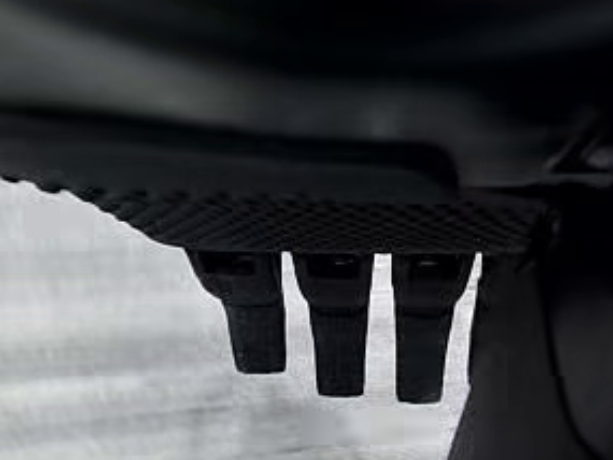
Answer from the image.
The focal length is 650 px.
true distance the spot at x=396, y=246 to the spot at x=20, y=338 (centimeters)	52.2
larger camera distance the spot at x=263, y=362 or the spot at x=194, y=220	spot at x=263, y=362
estimated depth of the spot at x=325, y=351 (centimeters)	16.2
camera depth of the spot at x=20, y=338 (centimeters)	54.2
the spot at x=190, y=239-to-spot at x=364, y=456 depth gap (centimeters)	44.4
